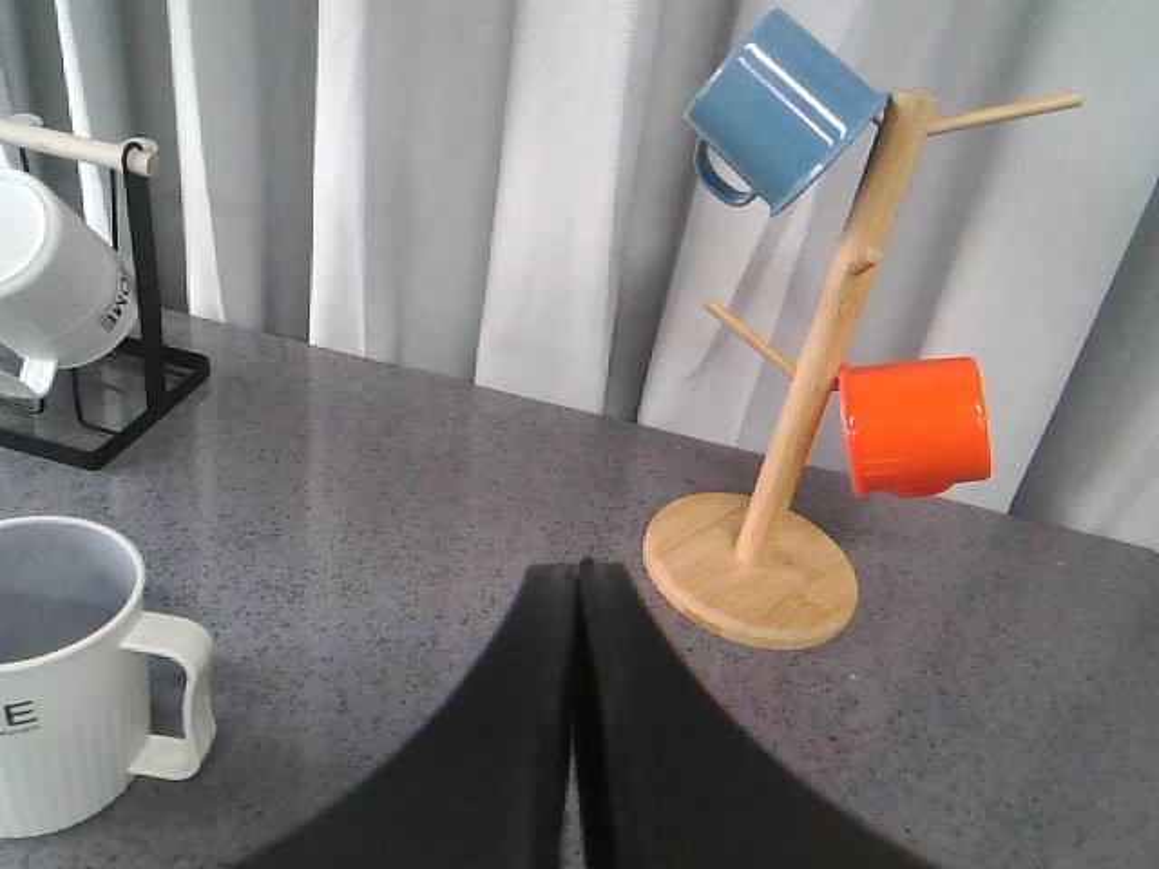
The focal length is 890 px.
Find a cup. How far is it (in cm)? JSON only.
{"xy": [55, 668], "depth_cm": 30.5}
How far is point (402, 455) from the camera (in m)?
0.603
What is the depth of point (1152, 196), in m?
0.550
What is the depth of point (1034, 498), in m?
0.670
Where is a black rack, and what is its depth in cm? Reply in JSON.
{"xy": [147, 375], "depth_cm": 57.7}
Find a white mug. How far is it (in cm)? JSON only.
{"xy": [66, 285], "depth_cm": 47.2}
